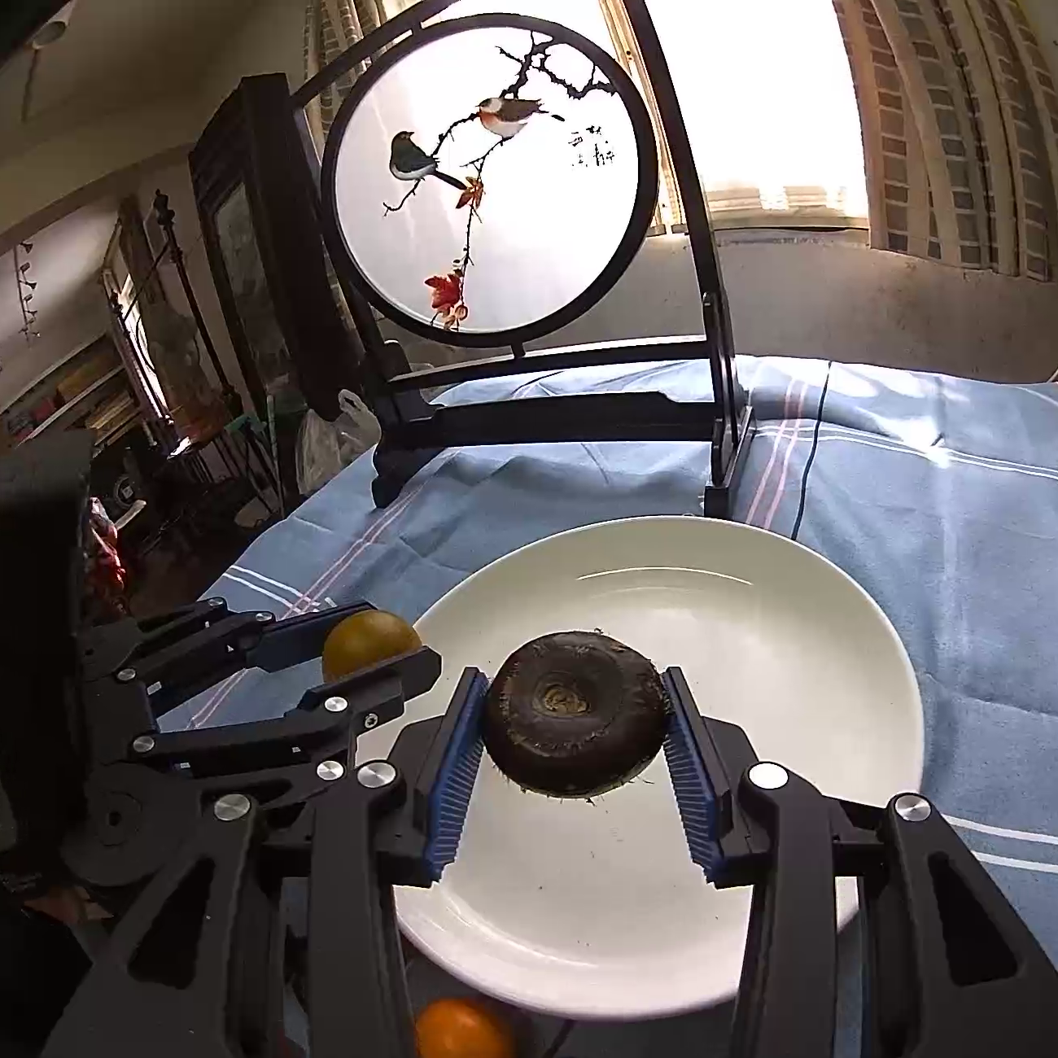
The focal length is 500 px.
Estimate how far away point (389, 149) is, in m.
0.295
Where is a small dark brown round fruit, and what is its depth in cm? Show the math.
Position in the image: (573, 721)
Opposite edges: (487, 696), (665, 732)
Apparent span = √((665 − 487)² + (732 − 696)²) = 182 px
Physical span ≈ 4.0 cm
Depth = focal length × physical span ÷ apparent span = 500 × 4.0 ÷ 182 = 11.0 cm
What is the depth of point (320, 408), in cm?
123.2
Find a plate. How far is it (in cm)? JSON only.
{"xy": [569, 909], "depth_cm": 16.0}
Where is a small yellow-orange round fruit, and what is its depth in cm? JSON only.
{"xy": [369, 637], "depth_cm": 17.3}
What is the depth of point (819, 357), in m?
0.883
